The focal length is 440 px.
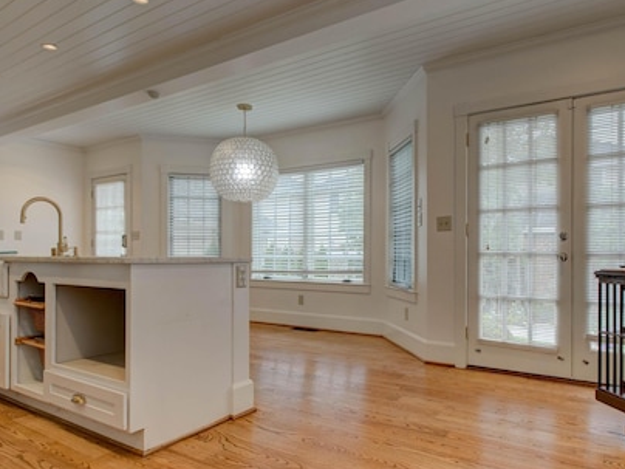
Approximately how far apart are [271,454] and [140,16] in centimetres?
281

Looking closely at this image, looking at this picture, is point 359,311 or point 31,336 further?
point 359,311

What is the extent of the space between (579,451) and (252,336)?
3.62 metres

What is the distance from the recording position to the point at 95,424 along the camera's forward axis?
2267 millimetres

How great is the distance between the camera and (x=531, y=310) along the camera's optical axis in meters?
3.18

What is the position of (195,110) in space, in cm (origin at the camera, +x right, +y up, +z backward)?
(-127, 135, -506)

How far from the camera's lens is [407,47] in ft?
11.3

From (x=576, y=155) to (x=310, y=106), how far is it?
274 centimetres

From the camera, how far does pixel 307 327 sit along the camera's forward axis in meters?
5.49

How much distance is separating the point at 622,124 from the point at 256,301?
4573mm

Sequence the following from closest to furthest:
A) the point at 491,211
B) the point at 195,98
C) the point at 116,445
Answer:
the point at 116,445
the point at 491,211
the point at 195,98

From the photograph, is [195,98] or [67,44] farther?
[195,98]

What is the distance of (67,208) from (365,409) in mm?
5694

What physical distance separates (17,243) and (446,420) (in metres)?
5.98

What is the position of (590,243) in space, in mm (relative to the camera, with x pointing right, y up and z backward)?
(1979, -70, -2965)

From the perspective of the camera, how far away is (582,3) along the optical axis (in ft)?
8.97

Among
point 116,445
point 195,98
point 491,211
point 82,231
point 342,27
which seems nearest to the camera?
point 116,445

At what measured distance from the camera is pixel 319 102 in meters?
4.74

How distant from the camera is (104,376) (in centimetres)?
221

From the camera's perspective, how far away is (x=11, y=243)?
19.7 feet

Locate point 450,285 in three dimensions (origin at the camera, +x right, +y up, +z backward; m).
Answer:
(1.16, -0.43, -3.54)

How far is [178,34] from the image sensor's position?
328 centimetres

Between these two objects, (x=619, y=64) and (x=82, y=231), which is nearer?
(x=619, y=64)
